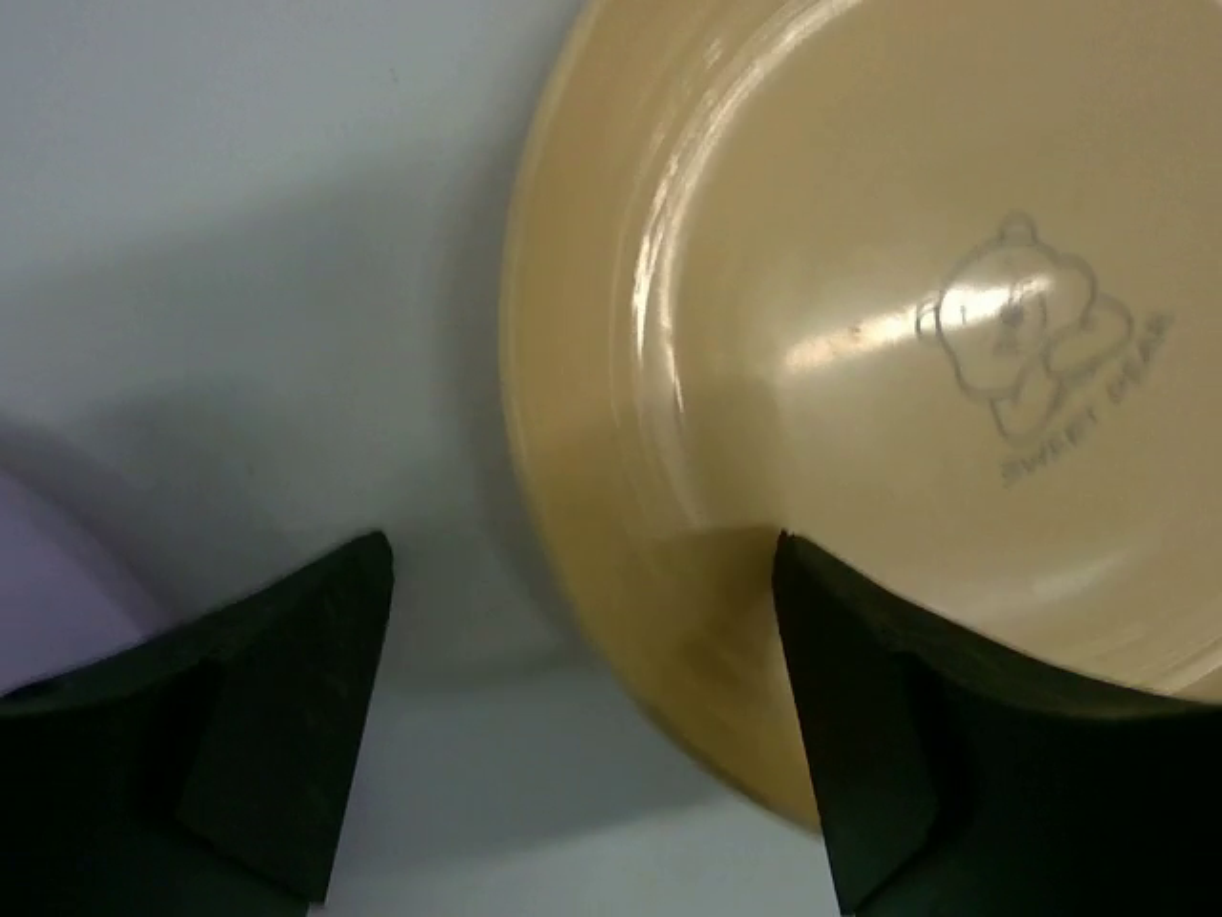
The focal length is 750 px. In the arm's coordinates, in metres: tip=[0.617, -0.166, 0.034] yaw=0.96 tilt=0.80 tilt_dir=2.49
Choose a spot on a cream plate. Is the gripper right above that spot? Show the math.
Cream plate: pixel (863, 268)
Spot straight below the gripper: (584, 552)
Offset right in the picture ≈ 0.053 m
Offset up in the picture ≈ 0.054 m
Picture right, in the arm's axes = (cos(yaw), sin(yaw)) = (cos(0.96), sin(0.96)) = (0.574, 0.819)
Picture up, in the arm's axes = (-sin(yaw), cos(yaw)) = (-0.819, 0.574)
Move = offset right × picture right + offset up × picture up = 0.053 × (0.574, 0.819) + 0.054 × (-0.819, 0.574) = (-0.014, 0.074) m
Goal = tip + move = (0.617, -0.166) + (-0.014, 0.074) = (0.603, -0.092) m
Distance to move = √((-0.014)² + 0.074²) = 0.075 m
Lined up (within 0.02 m)? 0.075 ≥ 0.02, so no
